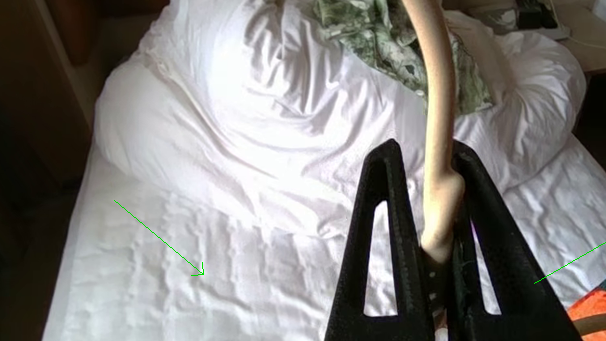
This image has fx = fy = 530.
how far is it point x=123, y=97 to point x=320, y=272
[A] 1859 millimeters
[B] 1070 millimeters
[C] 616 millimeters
[C]
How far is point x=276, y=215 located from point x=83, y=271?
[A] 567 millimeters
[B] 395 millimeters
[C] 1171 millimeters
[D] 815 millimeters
[B]
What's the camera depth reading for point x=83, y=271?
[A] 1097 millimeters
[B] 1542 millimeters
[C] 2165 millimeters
[A]
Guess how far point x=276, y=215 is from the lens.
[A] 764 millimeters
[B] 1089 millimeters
[B]
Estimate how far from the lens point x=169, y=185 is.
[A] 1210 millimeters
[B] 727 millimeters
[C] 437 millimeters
[A]
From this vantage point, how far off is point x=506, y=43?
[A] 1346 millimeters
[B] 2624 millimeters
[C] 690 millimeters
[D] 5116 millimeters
[A]
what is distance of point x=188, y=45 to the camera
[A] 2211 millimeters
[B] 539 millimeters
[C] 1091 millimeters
[C]
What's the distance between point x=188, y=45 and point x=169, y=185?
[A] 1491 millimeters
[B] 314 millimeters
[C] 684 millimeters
[B]
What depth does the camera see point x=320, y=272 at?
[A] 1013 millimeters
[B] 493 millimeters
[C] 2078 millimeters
[A]
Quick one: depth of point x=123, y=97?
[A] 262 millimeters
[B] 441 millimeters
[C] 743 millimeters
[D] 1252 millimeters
[D]
